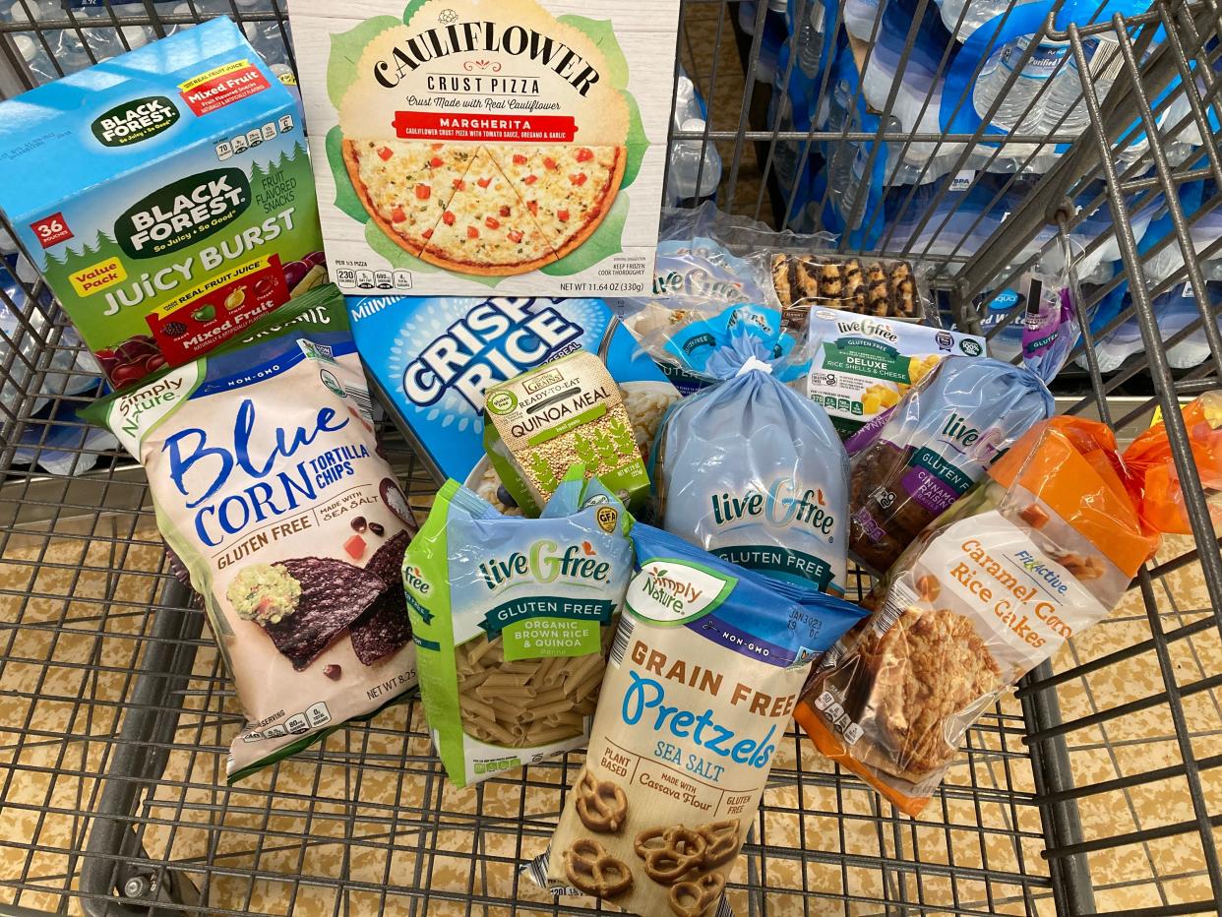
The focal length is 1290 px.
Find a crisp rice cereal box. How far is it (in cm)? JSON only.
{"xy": [484, 357], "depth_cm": 83.8}
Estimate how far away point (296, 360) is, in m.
0.813
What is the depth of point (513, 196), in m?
0.798
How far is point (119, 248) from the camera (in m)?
0.735
